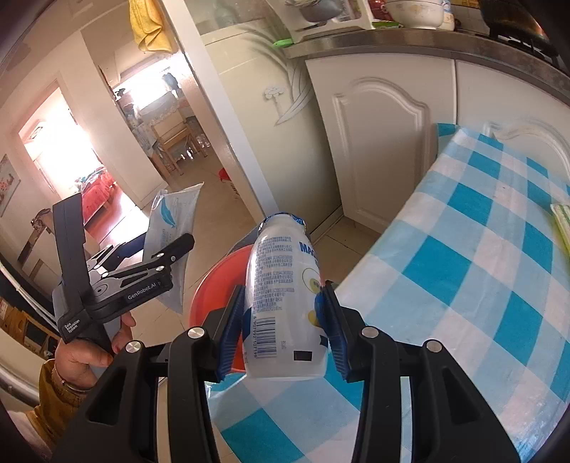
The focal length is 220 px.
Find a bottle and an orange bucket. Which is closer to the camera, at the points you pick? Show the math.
Bottle: pixel (285, 344), depth ≈ 8.2 cm
Orange bucket: pixel (214, 291), depth ≈ 36.6 cm
Comparison: 8.2 < 36.6
Closer: bottle
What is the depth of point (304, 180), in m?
0.809
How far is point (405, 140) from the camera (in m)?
0.442
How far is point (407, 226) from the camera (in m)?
0.208
